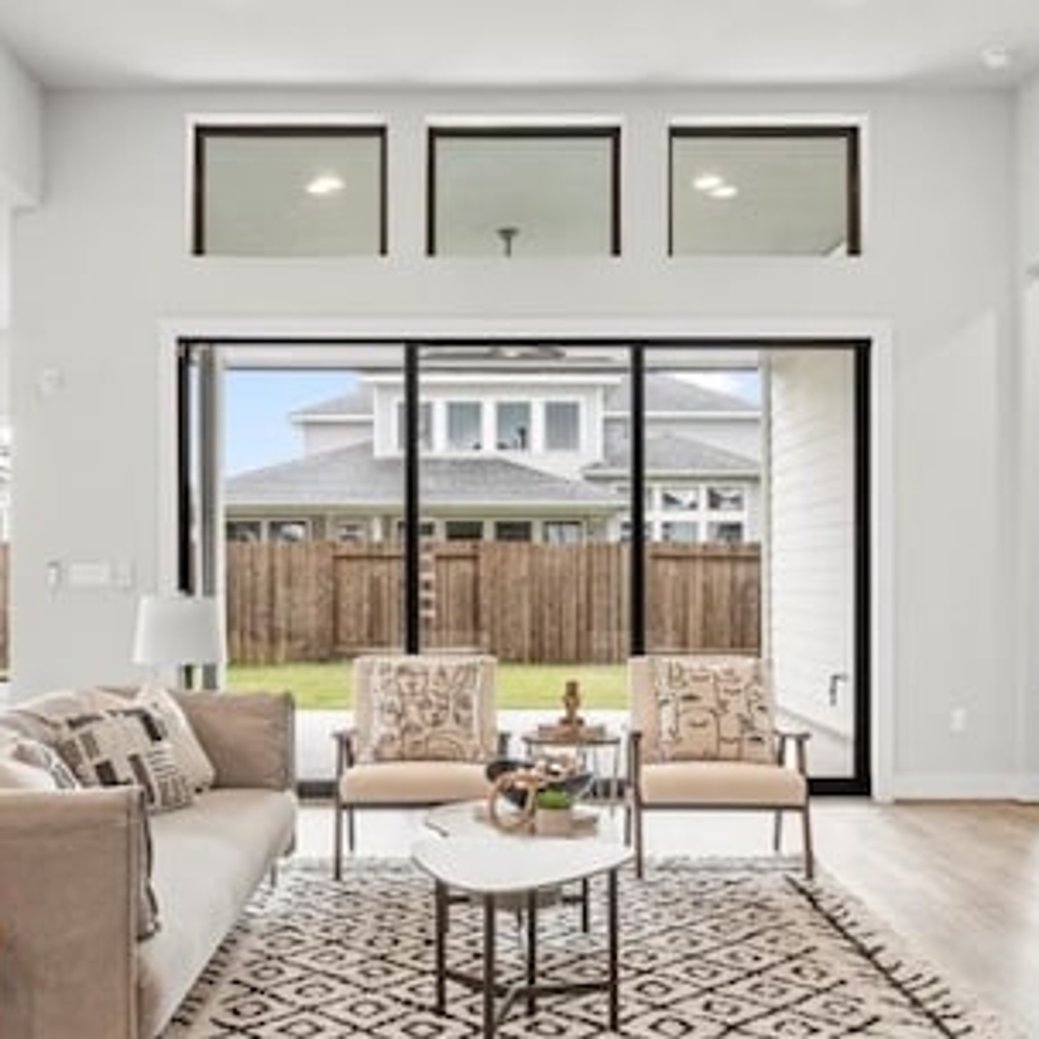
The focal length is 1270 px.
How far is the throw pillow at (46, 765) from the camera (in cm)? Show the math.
Edges: (15, 742), (80, 787)
Physical size ≈ 19.7 cm
Apparent size = √((80 − 15)² + (787 − 742)²) = 79 px
Distance from the camera = focal length × physical size ÷ apparent size = 1270 × 19.7 ÷ 79 = 316.7 cm
